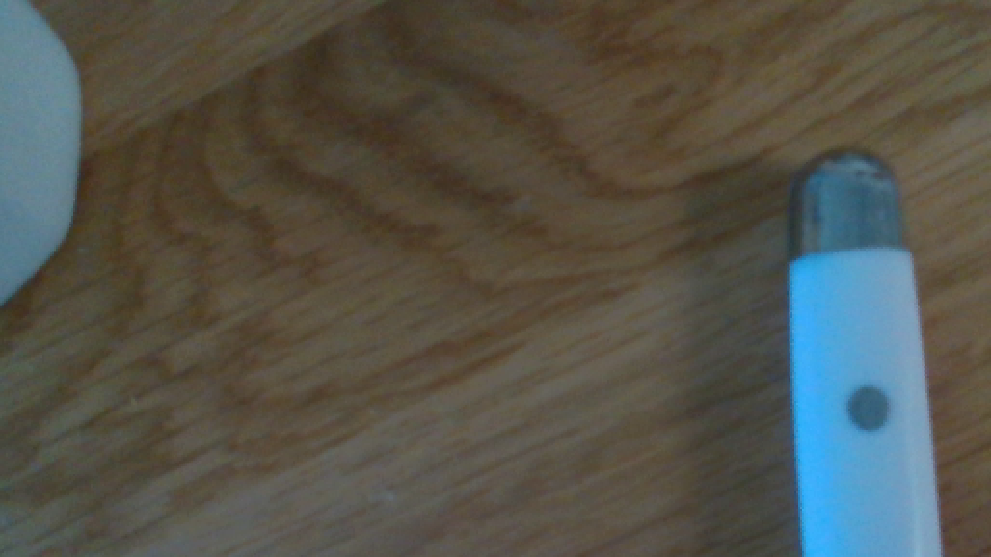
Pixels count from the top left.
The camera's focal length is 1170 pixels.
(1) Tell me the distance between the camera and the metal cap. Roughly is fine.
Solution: Roughly 143 millimeters from the viewpoint.
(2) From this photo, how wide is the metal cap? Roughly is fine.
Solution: The metal cap: about 12 millimeters.
